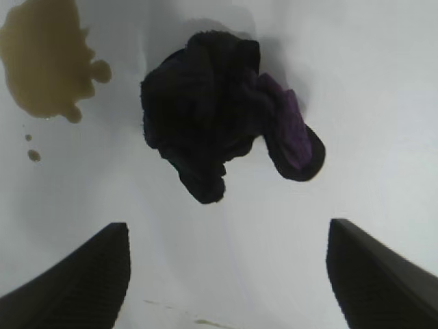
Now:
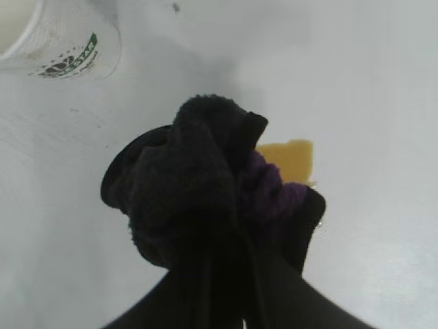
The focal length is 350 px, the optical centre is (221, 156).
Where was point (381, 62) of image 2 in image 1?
out of view
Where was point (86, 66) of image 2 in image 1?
out of view
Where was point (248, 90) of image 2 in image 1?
out of view
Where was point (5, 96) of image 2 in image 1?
out of view
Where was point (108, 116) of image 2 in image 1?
out of view
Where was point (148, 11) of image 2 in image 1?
out of view
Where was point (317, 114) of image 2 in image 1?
out of view
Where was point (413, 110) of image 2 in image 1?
out of view
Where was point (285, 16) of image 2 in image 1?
out of view
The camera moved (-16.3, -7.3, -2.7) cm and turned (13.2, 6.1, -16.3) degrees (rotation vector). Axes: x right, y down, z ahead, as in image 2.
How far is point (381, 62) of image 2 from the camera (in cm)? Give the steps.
Same point in image 1: out of view, so can't triangulate
Depth: about 26.2 cm
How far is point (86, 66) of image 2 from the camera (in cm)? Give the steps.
Same point in image 1: out of view, so can't triangulate
Depth: about 24.1 cm
